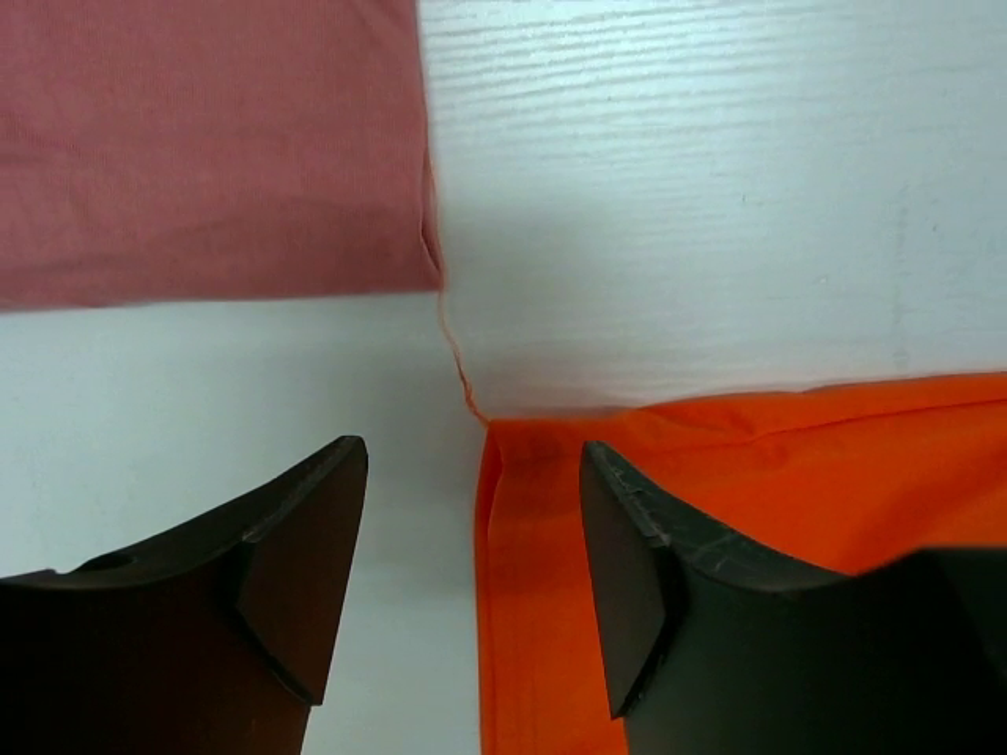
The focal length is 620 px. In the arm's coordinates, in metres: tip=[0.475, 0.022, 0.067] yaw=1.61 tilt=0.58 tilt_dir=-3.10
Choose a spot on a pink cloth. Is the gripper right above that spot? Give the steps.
Pink cloth: at (200, 148)
Where the gripper would land: (477, 384)
Offset right in the picture ~ -0.070 m
Offset up in the picture ~ 0.071 m
Picture right, in the arm's axes = (cos(yaw), sin(yaw)) = (cos(1.61), sin(1.61)) = (-0.039, 0.999)
Picture up, in the arm's axes = (-sin(yaw), cos(yaw)) = (-0.999, -0.039)
Move = offset right * picture right + offset up * picture up = -0.070 * (-0.039, 0.999) + 0.071 * (-0.999, -0.039) = (-0.068, -0.073) m
New position = tip + move = (0.475, 0.022) + (-0.068, -0.073) = (0.407, -0.051) m
Length of the move = sqrt((-0.068)**2 + (-0.073)**2) = 0.100 m
Lined up (within 0.02 m)? 0.100 >= 0.02, so no
